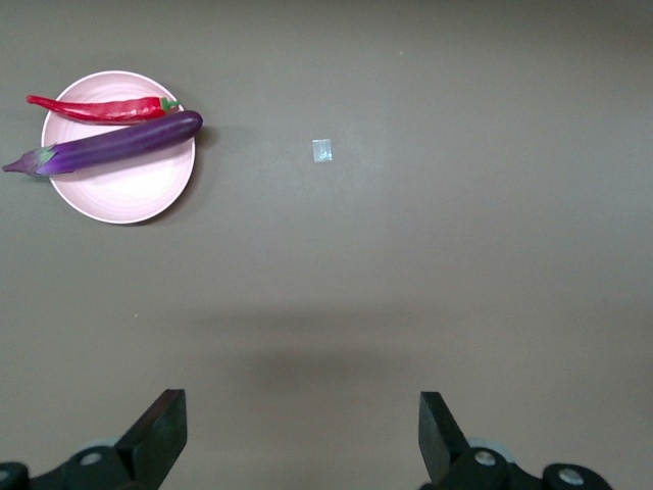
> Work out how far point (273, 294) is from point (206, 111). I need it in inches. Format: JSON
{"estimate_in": 10.7}
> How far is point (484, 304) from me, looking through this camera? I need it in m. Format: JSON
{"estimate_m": 0.575}
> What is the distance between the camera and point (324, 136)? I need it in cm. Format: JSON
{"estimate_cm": 55.2}
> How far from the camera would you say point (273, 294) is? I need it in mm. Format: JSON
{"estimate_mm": 565}
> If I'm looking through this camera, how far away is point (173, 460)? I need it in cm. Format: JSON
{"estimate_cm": 14.0}
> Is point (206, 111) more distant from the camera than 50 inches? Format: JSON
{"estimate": false}
